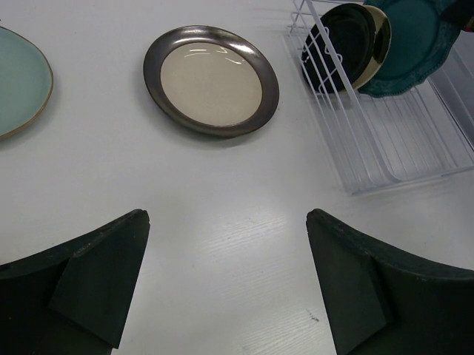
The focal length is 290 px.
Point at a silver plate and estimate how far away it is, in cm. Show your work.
Location: (178, 37)
Endpoints: (144, 58), (277, 102)
Size in pixels = sqrt((277 - 144)^2 + (102 - 58)^2) = 140 px
Physical size: about 22.2 cm
Depth = focal length * physical size / size in pixels = 290 * 22.2 / 140 = 46.0 cm
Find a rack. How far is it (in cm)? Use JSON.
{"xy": [390, 140], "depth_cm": 57.5}
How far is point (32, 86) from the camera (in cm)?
38.7
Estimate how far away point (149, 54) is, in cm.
44.6
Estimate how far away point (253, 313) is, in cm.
37.4
